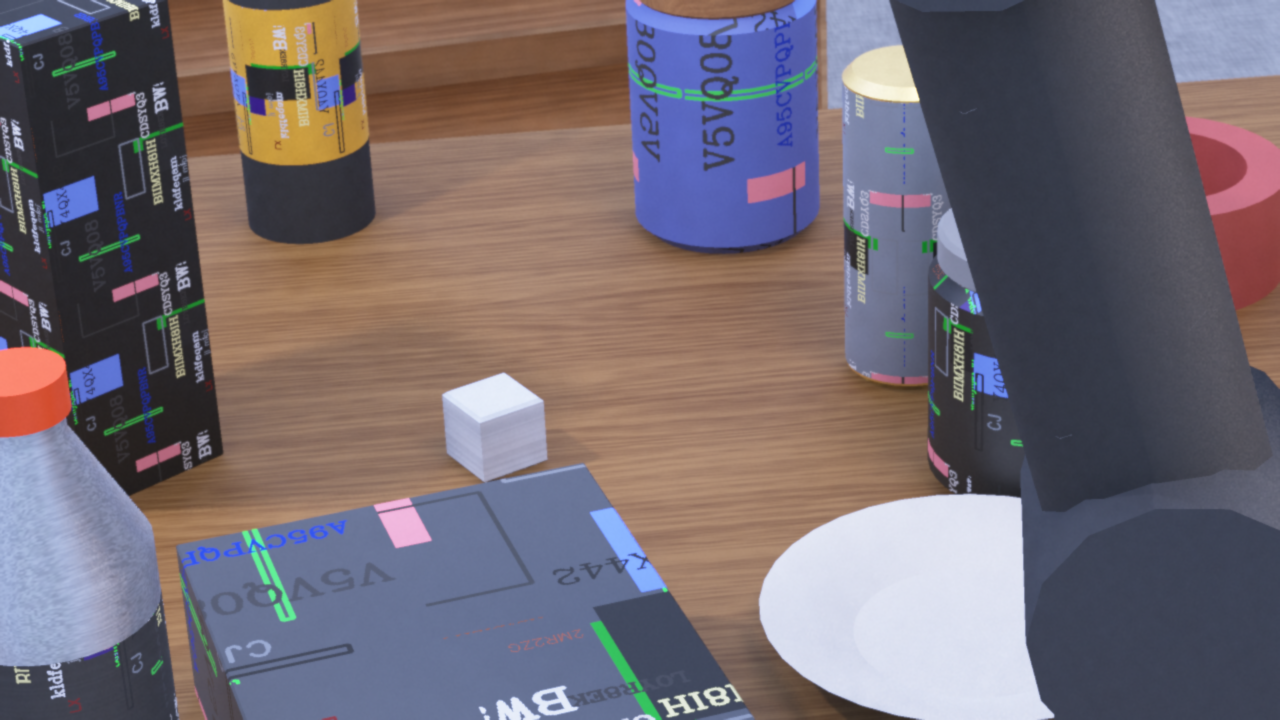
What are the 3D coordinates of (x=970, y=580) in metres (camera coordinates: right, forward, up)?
(0.120, 1.078, -0.080)

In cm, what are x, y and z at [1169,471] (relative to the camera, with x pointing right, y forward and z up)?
(14.2, 79.6, -3.0)

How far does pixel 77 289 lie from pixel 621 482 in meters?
0.222

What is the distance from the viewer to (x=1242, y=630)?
2.624 feet

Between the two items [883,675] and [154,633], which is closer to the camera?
[154,633]

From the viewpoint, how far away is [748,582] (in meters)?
1.091

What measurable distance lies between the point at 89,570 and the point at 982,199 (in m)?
0.277

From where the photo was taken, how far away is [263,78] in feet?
4.376

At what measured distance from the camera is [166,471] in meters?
1.175

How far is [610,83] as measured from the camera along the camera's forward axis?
2.817 m

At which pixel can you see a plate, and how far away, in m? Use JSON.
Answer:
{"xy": [911, 609], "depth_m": 1.062}

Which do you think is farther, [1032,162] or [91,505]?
[91,505]

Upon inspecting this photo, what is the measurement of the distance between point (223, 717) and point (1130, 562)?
0.327m

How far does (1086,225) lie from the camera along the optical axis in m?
0.764

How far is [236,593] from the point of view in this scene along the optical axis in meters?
0.982

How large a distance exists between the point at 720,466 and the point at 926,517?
10.3 centimetres

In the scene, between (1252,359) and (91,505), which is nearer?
(91,505)

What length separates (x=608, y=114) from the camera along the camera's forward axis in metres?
2.750
